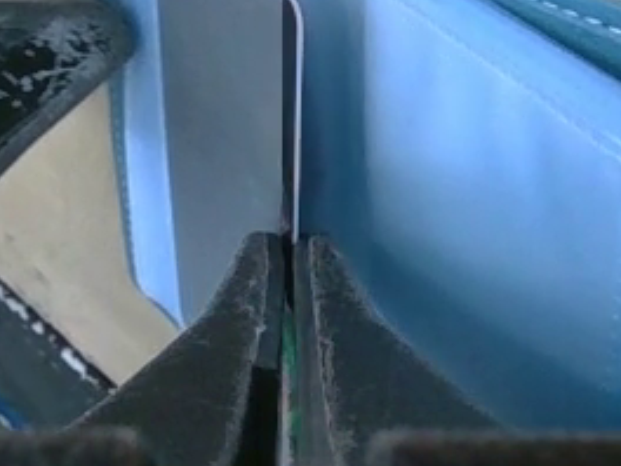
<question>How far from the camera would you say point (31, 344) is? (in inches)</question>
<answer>12.9 in</answer>
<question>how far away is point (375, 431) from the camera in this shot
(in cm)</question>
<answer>7.8 cm</answer>
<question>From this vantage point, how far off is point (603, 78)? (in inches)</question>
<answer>4.1 in</answer>
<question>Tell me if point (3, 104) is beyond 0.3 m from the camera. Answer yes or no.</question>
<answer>no</answer>
